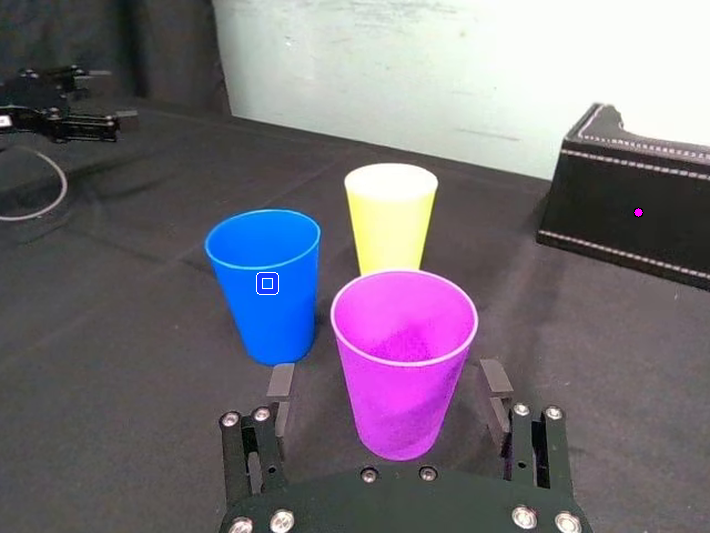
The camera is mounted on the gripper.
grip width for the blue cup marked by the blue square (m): 0.052
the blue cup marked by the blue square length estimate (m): 0.094
